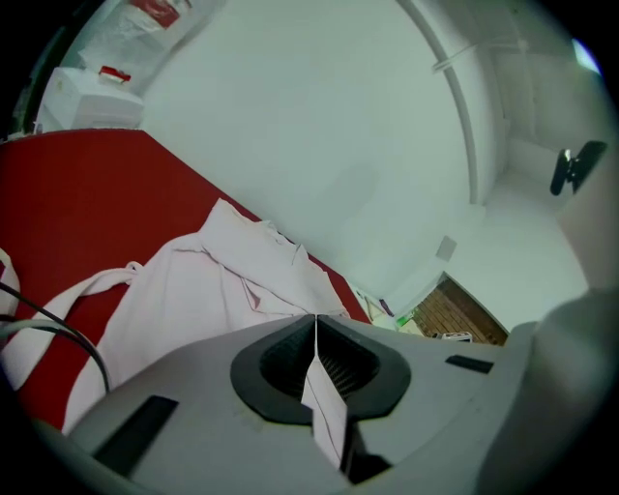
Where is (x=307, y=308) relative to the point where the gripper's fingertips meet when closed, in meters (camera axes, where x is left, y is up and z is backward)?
(0.021, -0.090, -0.203)

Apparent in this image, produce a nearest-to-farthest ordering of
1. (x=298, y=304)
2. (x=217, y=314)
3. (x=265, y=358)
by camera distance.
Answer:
(x=265, y=358), (x=217, y=314), (x=298, y=304)

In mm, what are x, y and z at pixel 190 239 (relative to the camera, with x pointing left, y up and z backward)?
(204, 10, -202)

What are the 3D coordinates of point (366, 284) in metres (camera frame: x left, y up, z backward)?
(-0.391, -0.293, -1.026)

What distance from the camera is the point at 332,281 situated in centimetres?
65.6

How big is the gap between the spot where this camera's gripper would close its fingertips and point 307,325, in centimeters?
1.9

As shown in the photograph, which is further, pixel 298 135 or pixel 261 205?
pixel 261 205

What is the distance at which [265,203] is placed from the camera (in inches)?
21.25

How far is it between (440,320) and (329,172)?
1584 millimetres

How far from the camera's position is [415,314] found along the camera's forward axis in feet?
3.998

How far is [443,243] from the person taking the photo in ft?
3.589

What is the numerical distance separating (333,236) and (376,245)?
1.036ft

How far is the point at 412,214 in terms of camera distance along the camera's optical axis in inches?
31.93

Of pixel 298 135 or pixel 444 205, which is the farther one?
pixel 444 205

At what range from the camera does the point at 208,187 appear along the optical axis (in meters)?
0.405

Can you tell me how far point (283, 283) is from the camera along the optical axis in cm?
32.7

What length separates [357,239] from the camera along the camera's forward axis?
0.771m

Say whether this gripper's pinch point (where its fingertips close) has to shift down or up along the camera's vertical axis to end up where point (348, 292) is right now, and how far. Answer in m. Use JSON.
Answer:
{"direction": "down", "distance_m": 0.190}

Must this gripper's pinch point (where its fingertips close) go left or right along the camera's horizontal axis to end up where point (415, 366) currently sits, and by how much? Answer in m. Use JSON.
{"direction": "right", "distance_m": 0.034}

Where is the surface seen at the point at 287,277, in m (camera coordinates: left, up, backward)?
(0.064, -0.084, -0.363)

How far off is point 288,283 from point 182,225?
0.852 ft

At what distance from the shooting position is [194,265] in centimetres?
18.6

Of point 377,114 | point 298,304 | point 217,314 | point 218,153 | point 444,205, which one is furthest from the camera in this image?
point 444,205

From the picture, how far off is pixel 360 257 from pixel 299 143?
2.217 feet

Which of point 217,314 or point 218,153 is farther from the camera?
point 218,153

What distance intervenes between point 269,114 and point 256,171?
203mm

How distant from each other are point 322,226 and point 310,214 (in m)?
0.087
